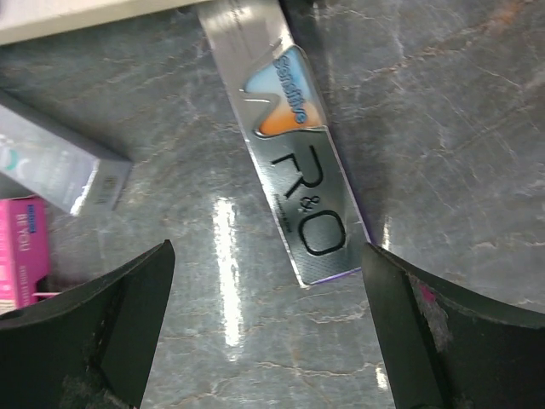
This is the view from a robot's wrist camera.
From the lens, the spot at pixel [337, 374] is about 9.3 in away.
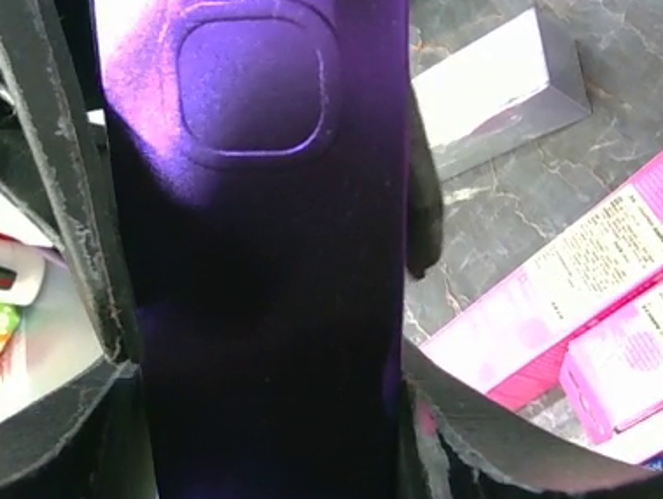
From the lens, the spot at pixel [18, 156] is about 4.6 in away.
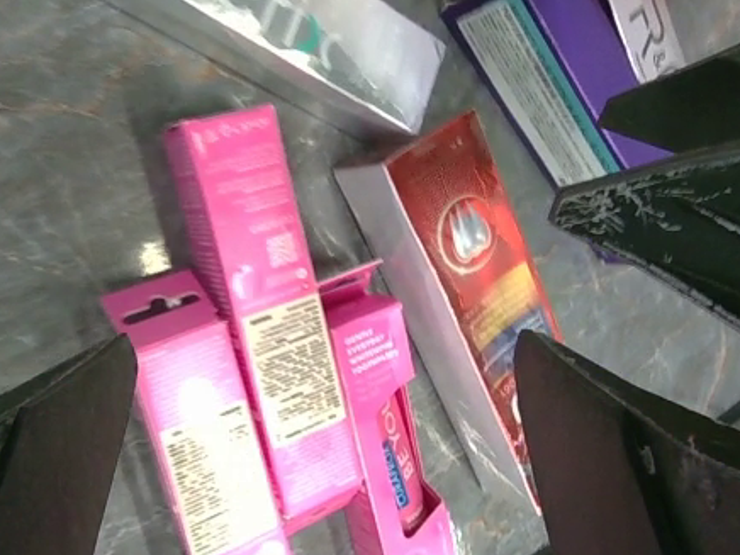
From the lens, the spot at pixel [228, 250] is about 9.5 in away.
